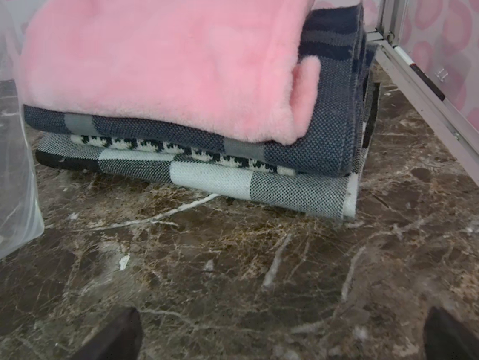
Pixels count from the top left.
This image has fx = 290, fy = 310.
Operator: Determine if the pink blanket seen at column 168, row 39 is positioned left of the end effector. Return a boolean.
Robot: true
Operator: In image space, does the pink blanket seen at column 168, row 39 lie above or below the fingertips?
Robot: above
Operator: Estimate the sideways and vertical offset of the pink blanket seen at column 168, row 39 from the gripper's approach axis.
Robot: left by 7.5 centimeters, then up by 7.0 centimeters
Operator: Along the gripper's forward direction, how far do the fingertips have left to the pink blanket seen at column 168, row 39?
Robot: 13.7 centimeters
